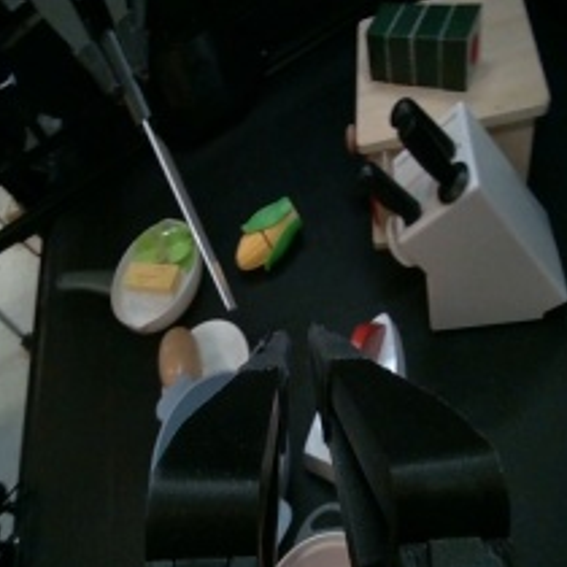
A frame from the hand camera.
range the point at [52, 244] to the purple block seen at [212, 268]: not found
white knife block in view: true
